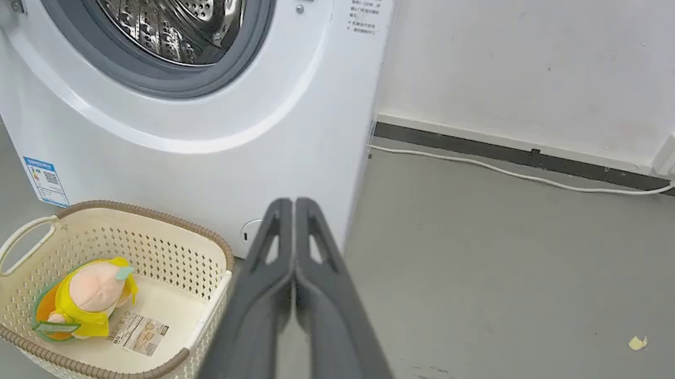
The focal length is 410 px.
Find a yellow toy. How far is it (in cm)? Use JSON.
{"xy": [77, 304], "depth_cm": 52.3}
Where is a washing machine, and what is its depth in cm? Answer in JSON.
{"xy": [166, 19], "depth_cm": 59.7}
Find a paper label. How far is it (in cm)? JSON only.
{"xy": [140, 332], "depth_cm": 61.8}
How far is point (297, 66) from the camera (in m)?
0.478
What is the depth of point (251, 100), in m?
0.526
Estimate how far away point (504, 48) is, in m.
0.864
